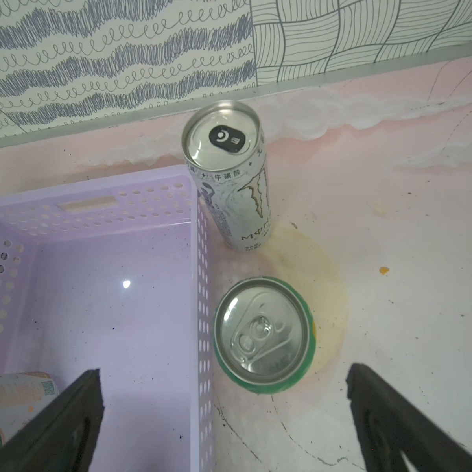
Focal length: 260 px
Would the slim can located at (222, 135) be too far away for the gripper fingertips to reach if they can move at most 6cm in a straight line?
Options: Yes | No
Yes
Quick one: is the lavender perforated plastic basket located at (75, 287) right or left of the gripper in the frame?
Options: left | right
left
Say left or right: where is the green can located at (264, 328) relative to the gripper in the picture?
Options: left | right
right
